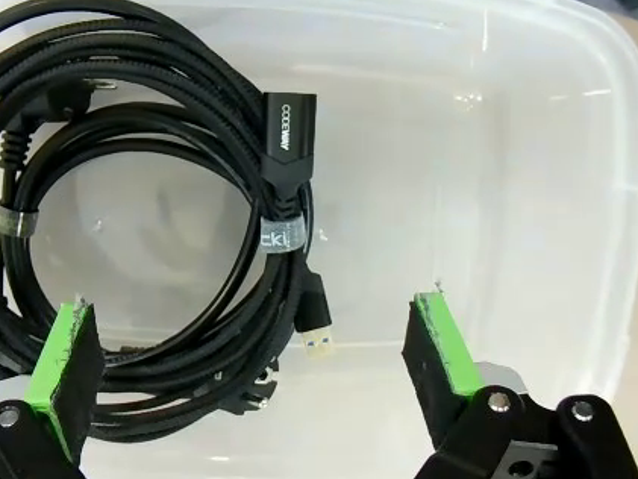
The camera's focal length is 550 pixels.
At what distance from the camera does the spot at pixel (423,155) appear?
roughly 277mm
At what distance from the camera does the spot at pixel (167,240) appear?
roughly 268mm
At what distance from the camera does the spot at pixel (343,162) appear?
roughly 273mm
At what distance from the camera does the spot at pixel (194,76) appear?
roughly 186mm
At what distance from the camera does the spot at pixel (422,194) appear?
roughly 282mm
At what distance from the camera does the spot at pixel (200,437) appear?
roughly 302mm
